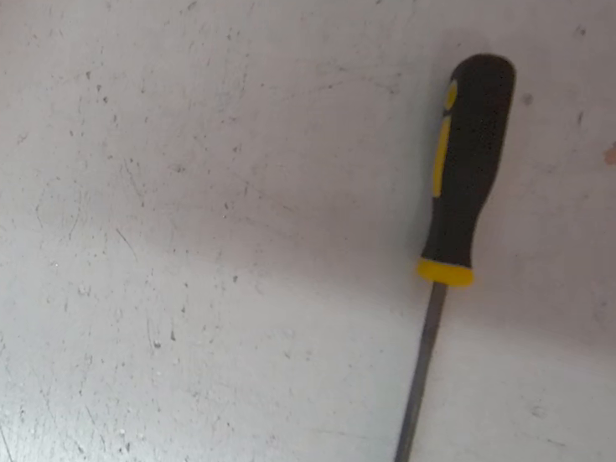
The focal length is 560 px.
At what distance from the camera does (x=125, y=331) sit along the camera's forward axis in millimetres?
197

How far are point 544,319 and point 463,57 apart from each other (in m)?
0.079

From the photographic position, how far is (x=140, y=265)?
19.7 cm

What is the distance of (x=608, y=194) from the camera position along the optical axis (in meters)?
0.207

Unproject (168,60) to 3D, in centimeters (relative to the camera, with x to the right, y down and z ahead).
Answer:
(-5.0, -5.7, 19.8)

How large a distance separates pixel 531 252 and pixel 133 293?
4.96 inches

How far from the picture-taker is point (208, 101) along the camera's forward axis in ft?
0.653

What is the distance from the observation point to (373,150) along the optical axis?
0.202 m

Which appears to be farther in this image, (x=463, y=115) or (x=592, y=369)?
(x=592, y=369)

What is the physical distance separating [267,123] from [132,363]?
0.093m

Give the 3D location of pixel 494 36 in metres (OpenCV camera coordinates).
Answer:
(0.053, -0.057, 0.205)

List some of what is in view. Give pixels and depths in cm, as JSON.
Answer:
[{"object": "loose file", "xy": [463, 165], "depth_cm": 18.6}]

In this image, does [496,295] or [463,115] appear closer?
[463,115]

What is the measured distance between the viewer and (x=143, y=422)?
0.646 ft

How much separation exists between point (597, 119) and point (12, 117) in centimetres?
19.2

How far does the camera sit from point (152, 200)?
19.8cm

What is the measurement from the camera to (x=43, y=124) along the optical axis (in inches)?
7.69
